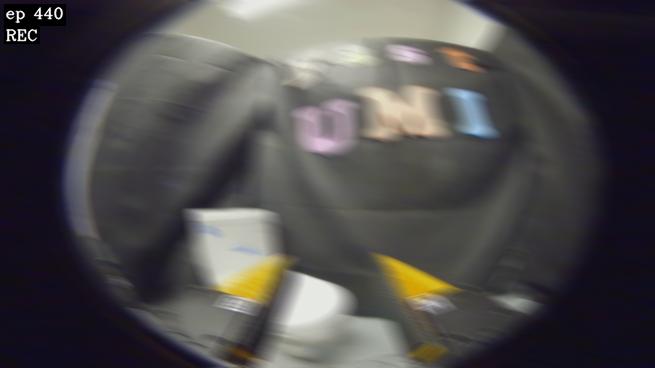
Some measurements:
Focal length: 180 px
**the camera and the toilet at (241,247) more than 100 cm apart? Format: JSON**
{"answer": false}

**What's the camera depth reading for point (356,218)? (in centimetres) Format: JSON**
{"answer_cm": 77.5}

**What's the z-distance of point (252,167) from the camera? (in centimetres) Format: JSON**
{"answer_cm": 100.5}

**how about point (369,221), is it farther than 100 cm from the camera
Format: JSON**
{"answer": false}

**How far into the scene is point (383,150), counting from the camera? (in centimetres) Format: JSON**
{"answer_cm": 74.0}

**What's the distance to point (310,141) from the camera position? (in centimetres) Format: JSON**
{"answer_cm": 90.3}

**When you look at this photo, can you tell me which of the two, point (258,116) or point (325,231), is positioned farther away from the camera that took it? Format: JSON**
{"answer": "point (258,116)"}

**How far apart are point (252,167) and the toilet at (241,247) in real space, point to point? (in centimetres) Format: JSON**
{"answer_cm": 56.1}

